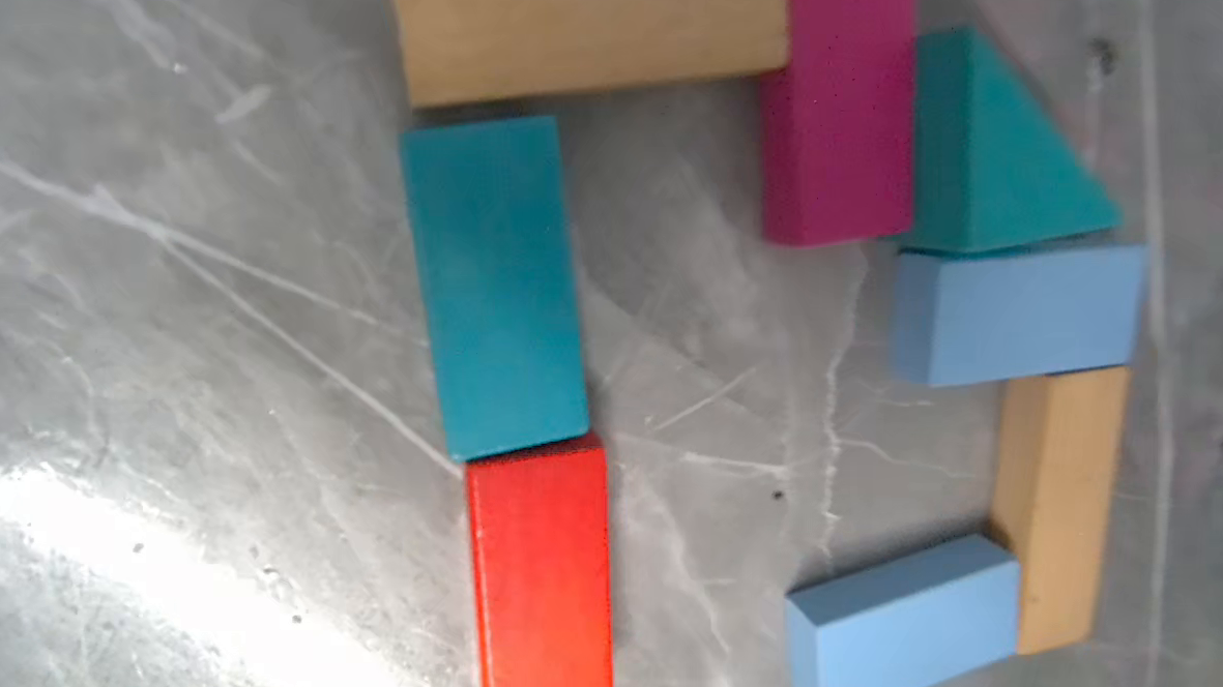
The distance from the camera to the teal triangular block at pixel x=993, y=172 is 139 mm.
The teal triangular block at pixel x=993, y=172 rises 29 mm from the floor.
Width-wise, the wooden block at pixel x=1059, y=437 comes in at 30 mm.
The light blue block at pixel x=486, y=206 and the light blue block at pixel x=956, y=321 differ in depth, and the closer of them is the light blue block at pixel x=486, y=206.
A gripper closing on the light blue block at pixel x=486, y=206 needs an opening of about 29 mm.
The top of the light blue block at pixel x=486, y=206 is 15 mm above the floor.
